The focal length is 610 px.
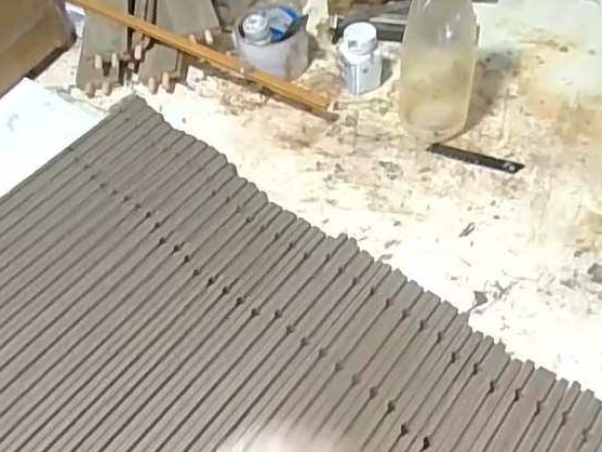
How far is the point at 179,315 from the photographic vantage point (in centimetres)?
47.1

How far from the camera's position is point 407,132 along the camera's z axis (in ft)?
2.227

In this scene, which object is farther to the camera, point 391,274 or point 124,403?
point 391,274

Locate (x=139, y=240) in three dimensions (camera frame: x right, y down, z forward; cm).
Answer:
(-13.5, 1.3, 51.9)

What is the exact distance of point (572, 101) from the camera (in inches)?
26.97

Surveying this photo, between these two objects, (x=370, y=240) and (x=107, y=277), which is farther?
(x=370, y=240)

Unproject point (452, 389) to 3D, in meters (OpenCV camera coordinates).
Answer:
(0.103, 0.112, 0.408)

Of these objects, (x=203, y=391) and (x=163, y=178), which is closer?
(x=203, y=391)

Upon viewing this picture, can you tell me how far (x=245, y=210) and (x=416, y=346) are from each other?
190mm

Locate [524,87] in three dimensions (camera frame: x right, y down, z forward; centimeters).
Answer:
(25.8, -16.0, 70.6)

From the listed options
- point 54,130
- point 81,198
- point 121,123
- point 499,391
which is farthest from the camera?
point 54,130

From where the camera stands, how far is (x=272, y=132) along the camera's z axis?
69.9 centimetres

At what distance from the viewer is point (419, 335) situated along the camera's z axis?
43.6 centimetres

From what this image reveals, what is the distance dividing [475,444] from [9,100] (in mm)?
655

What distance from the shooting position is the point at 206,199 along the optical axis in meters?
0.543

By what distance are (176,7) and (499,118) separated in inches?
16.28

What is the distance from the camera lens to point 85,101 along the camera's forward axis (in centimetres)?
75.0

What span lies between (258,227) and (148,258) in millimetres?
94

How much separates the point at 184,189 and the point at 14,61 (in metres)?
0.353

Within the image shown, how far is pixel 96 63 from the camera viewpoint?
0.738 metres

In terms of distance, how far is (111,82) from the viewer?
30.02 inches

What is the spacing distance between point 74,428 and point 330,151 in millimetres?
384

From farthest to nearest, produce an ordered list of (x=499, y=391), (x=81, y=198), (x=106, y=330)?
(x=81, y=198) → (x=106, y=330) → (x=499, y=391)
